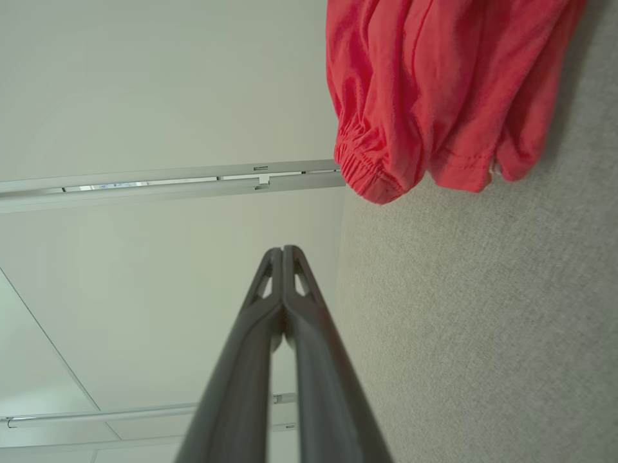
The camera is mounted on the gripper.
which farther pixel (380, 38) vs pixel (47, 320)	pixel (47, 320)
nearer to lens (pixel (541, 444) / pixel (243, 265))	pixel (541, 444)
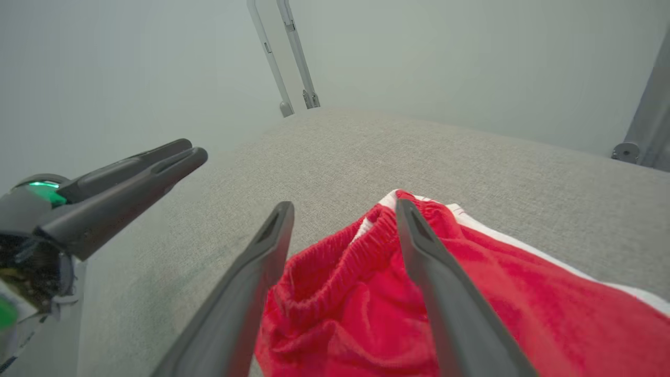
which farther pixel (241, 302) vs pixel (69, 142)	pixel (69, 142)
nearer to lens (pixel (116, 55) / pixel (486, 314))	pixel (486, 314)
